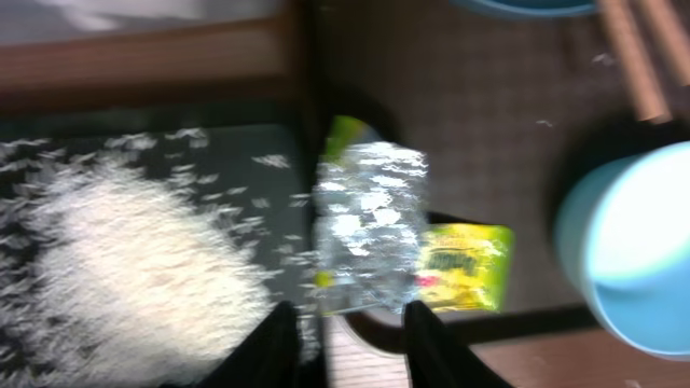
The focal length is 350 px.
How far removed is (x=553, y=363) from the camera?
0.246 metres

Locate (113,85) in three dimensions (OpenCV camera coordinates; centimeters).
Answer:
(-14.1, -6.6, 20.9)

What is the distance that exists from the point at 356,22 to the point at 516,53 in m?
0.102

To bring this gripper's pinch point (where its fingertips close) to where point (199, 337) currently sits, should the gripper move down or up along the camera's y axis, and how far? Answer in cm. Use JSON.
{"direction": "down", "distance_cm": 6.0}

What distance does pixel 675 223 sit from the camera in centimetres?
23.5

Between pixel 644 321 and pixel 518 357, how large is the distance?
0.079 metres

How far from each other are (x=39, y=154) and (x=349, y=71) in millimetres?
196

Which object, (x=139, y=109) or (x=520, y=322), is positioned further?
(x=520, y=322)

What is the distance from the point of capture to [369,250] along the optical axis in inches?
7.83

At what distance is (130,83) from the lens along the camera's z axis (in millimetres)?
210

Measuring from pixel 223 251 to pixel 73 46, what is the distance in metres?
0.151

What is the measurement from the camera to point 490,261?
0.230 meters

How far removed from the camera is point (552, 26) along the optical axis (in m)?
0.216

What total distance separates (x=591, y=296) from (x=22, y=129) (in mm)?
344

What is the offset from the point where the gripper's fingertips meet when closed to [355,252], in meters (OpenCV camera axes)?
(0.005, -0.001, 0.101)

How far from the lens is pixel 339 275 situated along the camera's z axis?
19.3 centimetres

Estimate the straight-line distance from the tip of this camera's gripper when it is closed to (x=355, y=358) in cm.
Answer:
16.1

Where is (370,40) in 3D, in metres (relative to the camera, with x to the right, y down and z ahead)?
(0.014, -0.094, 0.212)

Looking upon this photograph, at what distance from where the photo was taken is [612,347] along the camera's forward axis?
246 millimetres

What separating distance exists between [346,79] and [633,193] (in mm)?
204

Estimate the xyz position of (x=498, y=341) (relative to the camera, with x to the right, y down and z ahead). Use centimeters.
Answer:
(9.8, 9.5, 22.5)

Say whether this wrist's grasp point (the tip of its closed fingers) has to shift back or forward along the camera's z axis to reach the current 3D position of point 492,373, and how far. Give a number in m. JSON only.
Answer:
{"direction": "back", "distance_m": 0.038}

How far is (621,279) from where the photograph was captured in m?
0.237
